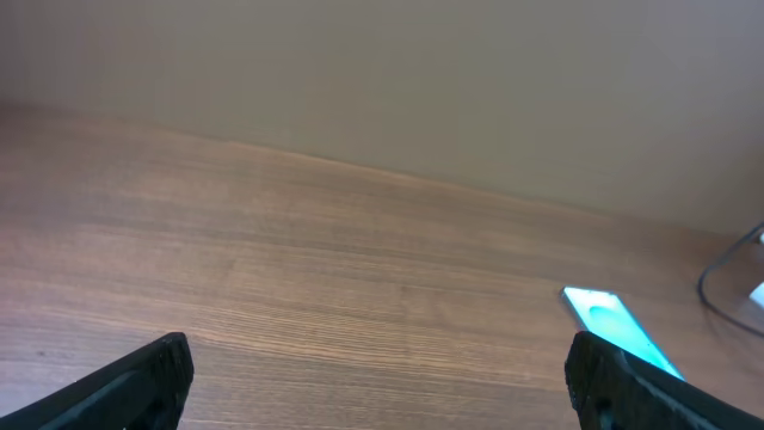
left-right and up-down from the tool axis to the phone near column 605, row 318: right by 9.2 in / down by 7.9 in
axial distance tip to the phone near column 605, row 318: 9.6 in
